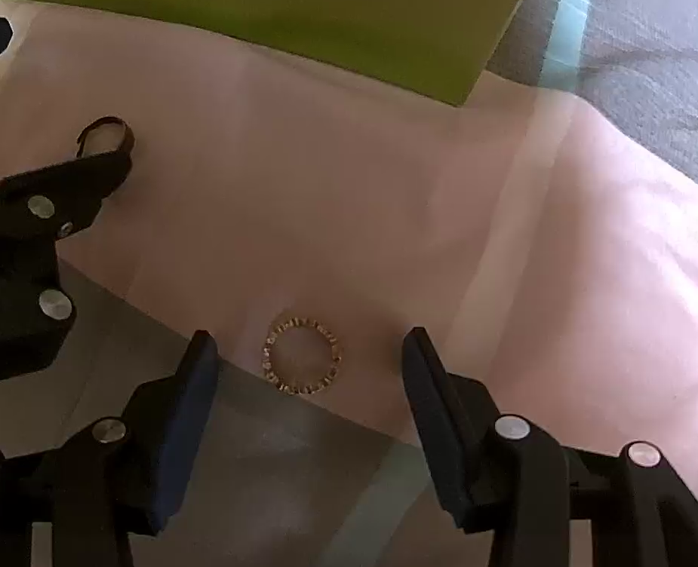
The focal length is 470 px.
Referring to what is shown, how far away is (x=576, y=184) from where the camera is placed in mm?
146

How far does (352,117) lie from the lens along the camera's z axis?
14.2 centimetres

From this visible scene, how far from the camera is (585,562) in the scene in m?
0.123

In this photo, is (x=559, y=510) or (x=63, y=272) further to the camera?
(x=63, y=272)

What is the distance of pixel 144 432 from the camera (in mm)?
78

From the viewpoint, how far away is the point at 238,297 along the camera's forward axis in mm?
129

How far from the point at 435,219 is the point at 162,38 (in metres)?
0.115

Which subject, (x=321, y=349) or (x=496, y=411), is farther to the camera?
(x=321, y=349)

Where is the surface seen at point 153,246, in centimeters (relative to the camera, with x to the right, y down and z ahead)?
(-5.8, -1.0, 12.9)

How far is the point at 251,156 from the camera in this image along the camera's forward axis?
13.6 cm

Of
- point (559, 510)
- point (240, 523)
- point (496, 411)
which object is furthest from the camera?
point (240, 523)

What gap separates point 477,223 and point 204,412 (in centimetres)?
9.5

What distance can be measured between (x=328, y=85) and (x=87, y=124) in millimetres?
84

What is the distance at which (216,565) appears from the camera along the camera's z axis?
0.375ft

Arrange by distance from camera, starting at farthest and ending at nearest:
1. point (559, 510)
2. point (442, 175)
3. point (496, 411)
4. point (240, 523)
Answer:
point (442, 175) > point (240, 523) > point (496, 411) > point (559, 510)

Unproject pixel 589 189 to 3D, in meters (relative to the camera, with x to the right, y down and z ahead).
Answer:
(0.086, -0.030, 0.146)

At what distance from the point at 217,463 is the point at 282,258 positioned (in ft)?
0.203

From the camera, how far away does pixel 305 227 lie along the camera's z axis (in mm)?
134

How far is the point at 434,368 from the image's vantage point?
0.338 ft

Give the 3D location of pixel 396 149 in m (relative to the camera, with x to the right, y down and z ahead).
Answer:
(0.015, -0.042, 0.141)

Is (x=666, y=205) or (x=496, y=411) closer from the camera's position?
(x=496, y=411)

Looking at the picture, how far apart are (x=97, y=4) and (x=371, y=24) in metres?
0.111

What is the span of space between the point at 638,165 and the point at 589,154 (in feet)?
0.080
